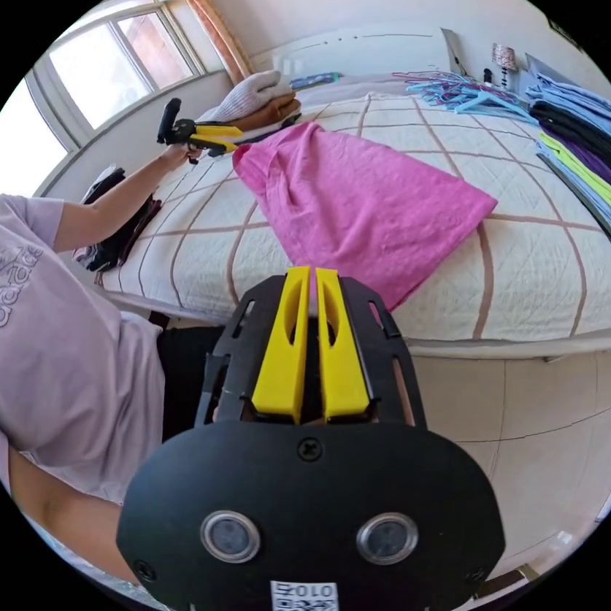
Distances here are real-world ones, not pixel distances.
The segment joining the spot at x=267, y=379 and the spot at x=261, y=352 has a length of 12 mm.
Seen from the camera, the spot at x=269, y=249 lies at a depth of 289 mm.
The spot at x=209, y=307 appears at a camera distance of 374 mm.
Of the pair the spot at x=304, y=123 and the spot at x=261, y=352, the one farther out is the spot at x=304, y=123.
The 3D distance between the spot at x=323, y=191 and the spot at x=269, y=249 comes to 120 mm.
The actual distance between the spot at x=304, y=123 and the spot at x=209, y=307 is close to 481 mm.
Checking the spot at x=373, y=268 against the spot at x=323, y=191, the one with less depth is the spot at x=373, y=268.
